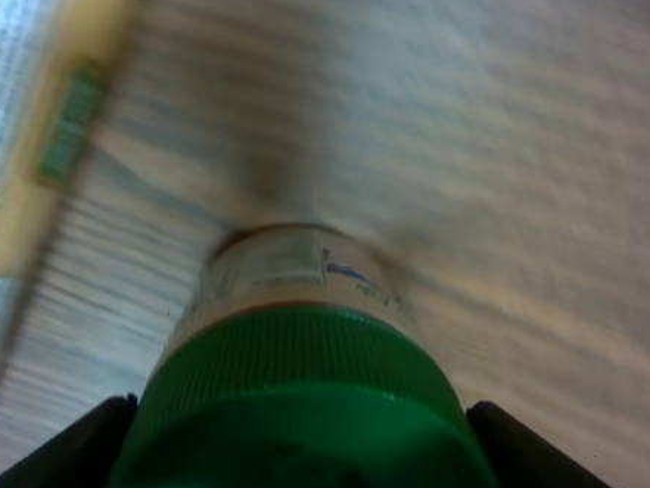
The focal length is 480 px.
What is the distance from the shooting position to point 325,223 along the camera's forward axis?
144mm

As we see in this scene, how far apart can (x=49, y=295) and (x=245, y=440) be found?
10.8cm

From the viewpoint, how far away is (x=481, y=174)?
144 millimetres

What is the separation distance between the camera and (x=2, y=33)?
0.307 feet

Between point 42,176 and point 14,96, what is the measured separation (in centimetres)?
2.0

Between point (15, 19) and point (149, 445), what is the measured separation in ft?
0.29

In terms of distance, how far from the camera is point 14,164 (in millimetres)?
106

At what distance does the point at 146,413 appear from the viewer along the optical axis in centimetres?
7.0

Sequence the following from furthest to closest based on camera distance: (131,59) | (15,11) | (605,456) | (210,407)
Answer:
1. (605,456)
2. (131,59)
3. (15,11)
4. (210,407)

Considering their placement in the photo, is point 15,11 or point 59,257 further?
point 59,257

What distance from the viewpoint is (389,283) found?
15.1 centimetres

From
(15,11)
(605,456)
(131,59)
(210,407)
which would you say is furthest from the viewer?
(605,456)

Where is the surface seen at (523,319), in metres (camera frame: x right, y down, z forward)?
(0.065, 0.025, 0.159)

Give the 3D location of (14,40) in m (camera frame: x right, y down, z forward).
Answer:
(-0.064, -0.042, 0.095)

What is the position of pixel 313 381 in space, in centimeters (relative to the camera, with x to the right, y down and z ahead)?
(-0.2, 1.8, 6.4)

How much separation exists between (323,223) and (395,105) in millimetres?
40

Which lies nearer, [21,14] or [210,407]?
[210,407]

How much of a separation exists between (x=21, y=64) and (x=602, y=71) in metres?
0.15

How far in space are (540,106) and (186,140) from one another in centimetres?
10.2

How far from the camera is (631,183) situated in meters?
0.15

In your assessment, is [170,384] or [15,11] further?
[15,11]

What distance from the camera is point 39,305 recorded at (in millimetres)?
144

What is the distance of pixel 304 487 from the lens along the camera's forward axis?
69 mm
